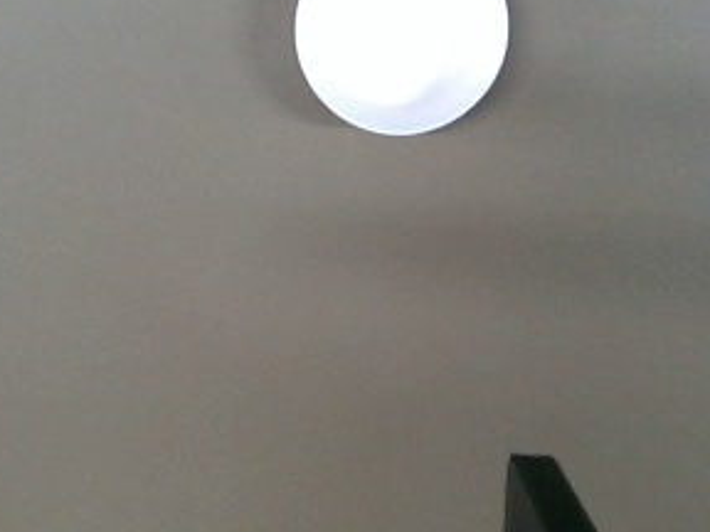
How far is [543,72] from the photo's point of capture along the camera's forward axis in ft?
1.901

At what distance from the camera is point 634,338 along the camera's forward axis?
62.9 cm

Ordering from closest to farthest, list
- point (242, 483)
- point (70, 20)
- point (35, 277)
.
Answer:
point (70, 20) → point (35, 277) → point (242, 483)

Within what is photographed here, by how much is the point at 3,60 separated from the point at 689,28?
416 mm

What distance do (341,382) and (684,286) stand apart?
224 mm

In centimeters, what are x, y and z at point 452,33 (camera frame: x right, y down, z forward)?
(5.8, -13.9, 56.1)

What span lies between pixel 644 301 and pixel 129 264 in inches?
12.83

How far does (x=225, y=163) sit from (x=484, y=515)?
0.289 metres

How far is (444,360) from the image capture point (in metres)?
0.628

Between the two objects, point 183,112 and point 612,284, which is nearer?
point 183,112

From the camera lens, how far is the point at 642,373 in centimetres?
63.6

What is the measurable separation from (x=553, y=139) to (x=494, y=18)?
3.51 inches

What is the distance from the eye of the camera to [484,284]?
2.019ft

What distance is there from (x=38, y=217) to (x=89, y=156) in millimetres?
52

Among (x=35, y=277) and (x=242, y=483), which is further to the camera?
(x=242, y=483)

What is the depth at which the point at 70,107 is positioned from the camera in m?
0.570

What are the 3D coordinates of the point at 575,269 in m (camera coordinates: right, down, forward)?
(0.137, 0.001, 0.615)

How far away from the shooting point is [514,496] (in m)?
0.154

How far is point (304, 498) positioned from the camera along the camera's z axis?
25.66 inches

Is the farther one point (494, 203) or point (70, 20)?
point (494, 203)

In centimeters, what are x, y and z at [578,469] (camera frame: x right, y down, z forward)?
(14.4, 13.0, 65.3)

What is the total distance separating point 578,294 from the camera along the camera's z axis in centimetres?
61.9

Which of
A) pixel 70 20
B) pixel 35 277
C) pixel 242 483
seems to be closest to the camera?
pixel 70 20
